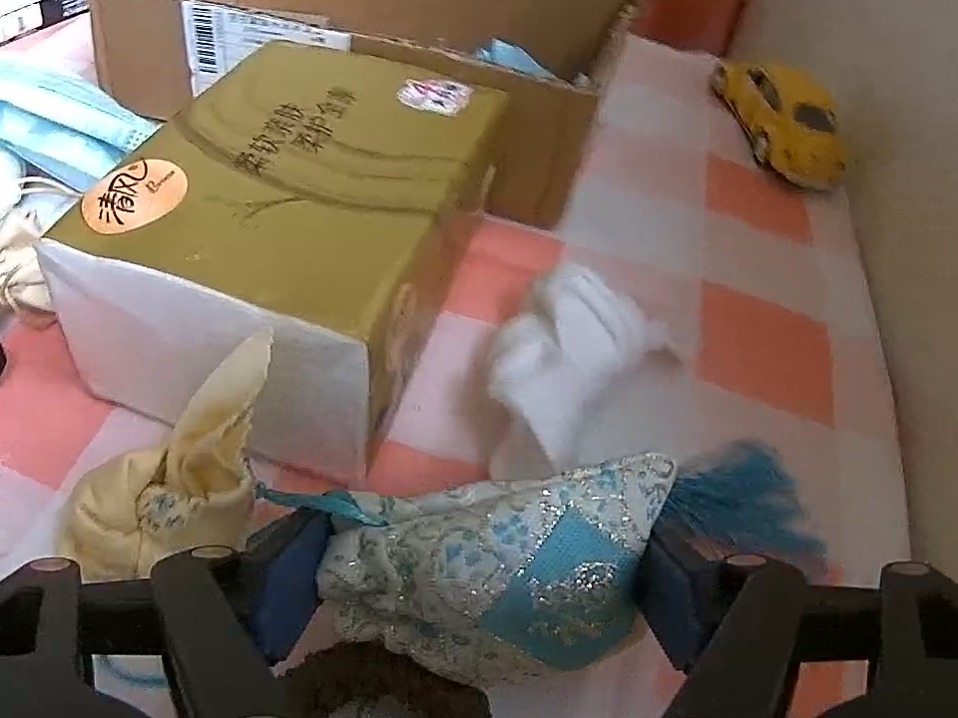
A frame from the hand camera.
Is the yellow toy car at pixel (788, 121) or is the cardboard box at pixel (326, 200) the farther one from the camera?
yellow toy car
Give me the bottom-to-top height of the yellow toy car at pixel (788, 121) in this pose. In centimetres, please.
3.8
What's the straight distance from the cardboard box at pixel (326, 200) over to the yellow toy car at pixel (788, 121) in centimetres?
26.7
